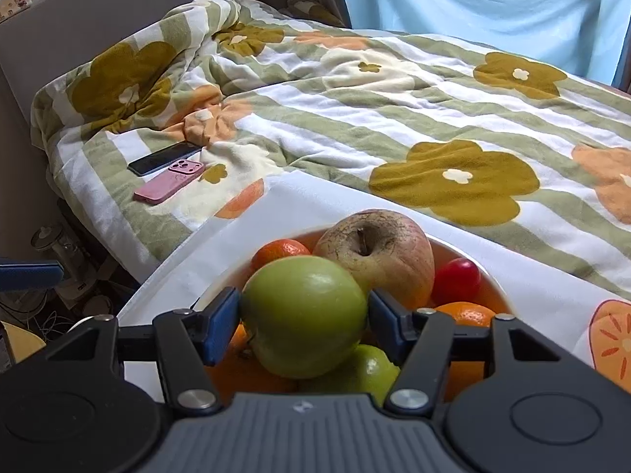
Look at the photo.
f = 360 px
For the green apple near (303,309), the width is forty-five millimetres.
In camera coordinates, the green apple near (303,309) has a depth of one hundred eighteen millimetres.
